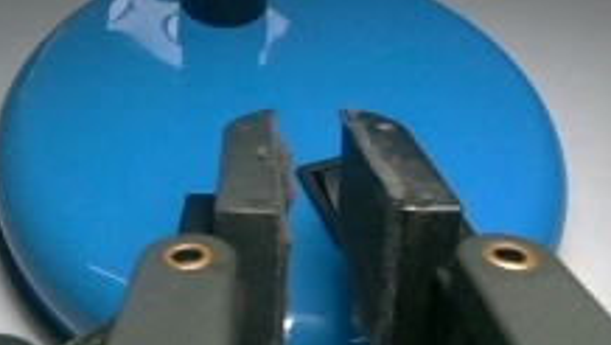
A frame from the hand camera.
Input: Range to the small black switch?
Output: 12.3 cm
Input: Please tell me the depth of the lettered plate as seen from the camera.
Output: Not in view
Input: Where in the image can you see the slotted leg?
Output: Not in this picture
